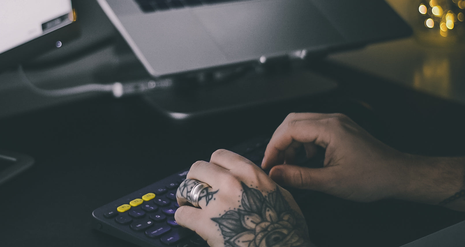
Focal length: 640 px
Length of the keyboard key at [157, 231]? 0.023 m.
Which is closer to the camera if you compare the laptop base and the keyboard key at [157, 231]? The keyboard key.
